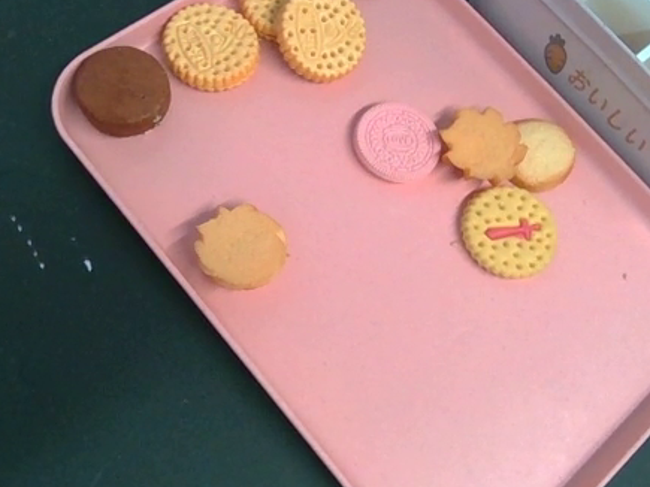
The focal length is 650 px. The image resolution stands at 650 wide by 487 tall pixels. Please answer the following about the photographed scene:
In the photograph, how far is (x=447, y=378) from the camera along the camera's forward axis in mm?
303

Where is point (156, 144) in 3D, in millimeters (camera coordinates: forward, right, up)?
(310, -82, 48)

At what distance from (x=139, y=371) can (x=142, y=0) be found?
0.640 feet

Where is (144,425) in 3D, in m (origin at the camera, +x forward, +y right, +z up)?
(0.269, -0.077, -0.077)

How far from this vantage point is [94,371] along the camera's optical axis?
27.2 cm

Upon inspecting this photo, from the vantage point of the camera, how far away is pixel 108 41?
31.2 cm

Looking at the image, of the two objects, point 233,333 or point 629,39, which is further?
point 629,39

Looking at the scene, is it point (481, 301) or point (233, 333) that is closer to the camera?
point (233, 333)

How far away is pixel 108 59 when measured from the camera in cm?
30.4

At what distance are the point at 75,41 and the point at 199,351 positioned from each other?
0.563 feet

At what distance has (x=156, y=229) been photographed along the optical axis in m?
0.296

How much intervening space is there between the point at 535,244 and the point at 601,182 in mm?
60

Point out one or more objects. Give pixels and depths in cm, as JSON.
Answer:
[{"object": "pale pink cookie", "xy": [398, 141], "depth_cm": 33.4}, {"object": "red-marked cookie", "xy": [505, 230], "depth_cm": 32.8}, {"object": "salmon-pink tray", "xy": [462, 411], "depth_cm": 30.0}, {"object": "plain dark brown cookie", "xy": [121, 88], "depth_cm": 29.9}, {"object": "pale pink box", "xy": [610, 103], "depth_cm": 34.1}]

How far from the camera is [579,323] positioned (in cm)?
32.7

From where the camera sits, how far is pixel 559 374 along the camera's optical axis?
316 millimetres

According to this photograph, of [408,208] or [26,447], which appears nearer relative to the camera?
[26,447]

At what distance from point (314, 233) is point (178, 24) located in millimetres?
125

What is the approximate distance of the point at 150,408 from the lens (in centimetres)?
27.2
